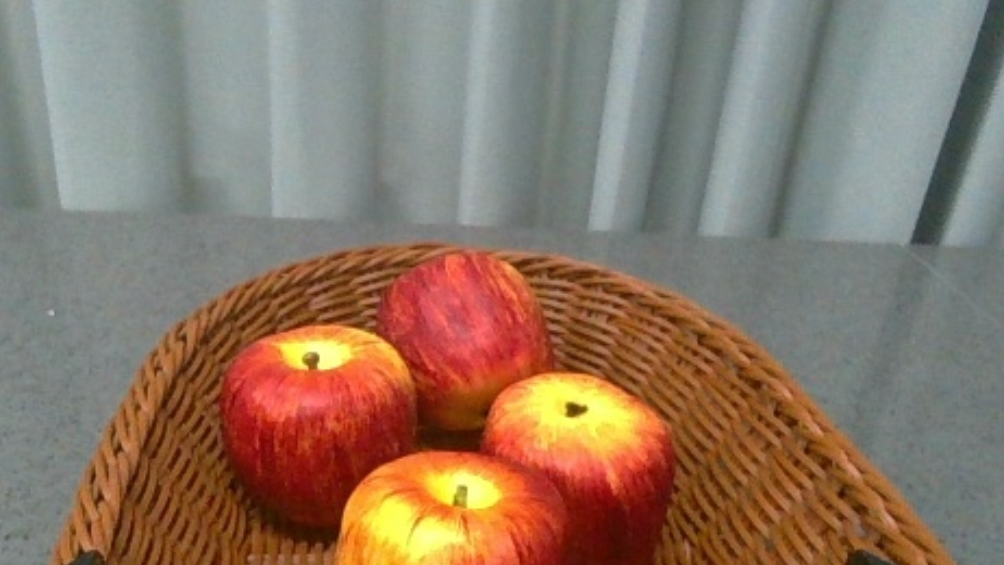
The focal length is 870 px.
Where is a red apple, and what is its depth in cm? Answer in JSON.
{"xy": [320, 407], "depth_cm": 29.1}
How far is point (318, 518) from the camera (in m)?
0.31
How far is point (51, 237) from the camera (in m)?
0.61
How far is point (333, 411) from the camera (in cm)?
29.1
